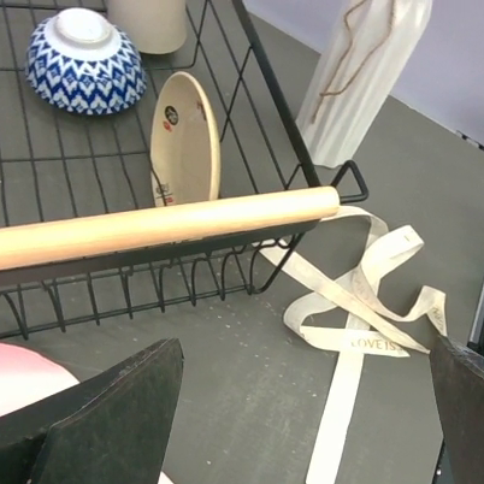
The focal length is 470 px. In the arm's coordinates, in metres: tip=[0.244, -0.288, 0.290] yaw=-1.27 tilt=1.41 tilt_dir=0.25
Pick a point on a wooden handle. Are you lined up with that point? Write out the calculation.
Wooden handle: at (10, 247)
Spot straight below the gripper: (211, 480)
Error right in the picture ~ -0.118 m
Error up in the picture ~ 0.063 m
Picture right, in the arm's axes = (cos(yaw), sin(yaw)) = (cos(-1.27), sin(-1.27)) = (0.296, -0.955)
Picture up, in the arm's axes = (-sin(yaw), cos(yaw)) = (0.955, 0.296)
Move = error right * picture right + error up * picture up = -0.118 * (0.296, -0.955) + 0.063 * (0.955, 0.296) = (0.025, 0.131) m
Goal = tip + move = (0.244, -0.288) + (0.025, 0.131) = (0.269, -0.157) m
Length of the move = sqrt(0.025**2 + 0.131**2) = 0.133 m
Lined up (within 0.02 m)? 0.133 >= 0.02, so no
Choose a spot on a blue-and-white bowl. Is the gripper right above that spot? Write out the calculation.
Blue-and-white bowl: at (84, 65)
Spot straight below the gripper: (211, 480)
Error right in the picture ~ -0.166 m
Error up in the picture ~ 0.350 m
Picture right, in the arm's axes = (cos(yaw), sin(yaw)) = (cos(-1.27), sin(-1.27)) = (0.296, -0.955)
Picture up, in the arm's axes = (-sin(yaw), cos(yaw)) = (0.955, 0.296)
Move = error right * picture right + error up * picture up = -0.166 * (0.296, -0.955) + 0.350 * (0.955, 0.296) = (0.285, 0.262) m
Goal = tip + move = (0.244, -0.288) + (0.285, 0.262) = (0.529, -0.026) m
Length of the move = sqrt(0.285**2 + 0.262**2) = 0.387 m
Lined up (within 0.02 m)? 0.387 >= 0.02, so no
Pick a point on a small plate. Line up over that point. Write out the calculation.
Small plate: at (183, 135)
Spot straight below the gripper: (211, 480)
Error right in the picture ~ -0.063 m
Error up in the picture ~ 0.276 m
Picture right, in the arm's axes = (cos(yaw), sin(yaw)) = (cos(-1.27), sin(-1.27)) = (0.296, -0.955)
Picture up, in the arm's axes = (-sin(yaw), cos(yaw)) = (0.955, 0.296)
Move = error right * picture right + error up * picture up = -0.063 * (0.296, -0.955) + 0.276 * (0.955, 0.296) = (0.245, 0.142) m
Goal = tip + move = (0.244, -0.288) + (0.245, 0.142) = (0.489, -0.146) m
Length of the move = sqrt(0.245**2 + 0.142**2) = 0.283 m
Lined up before moving (within 0.02 m)? 0.283 >= 0.02, so no
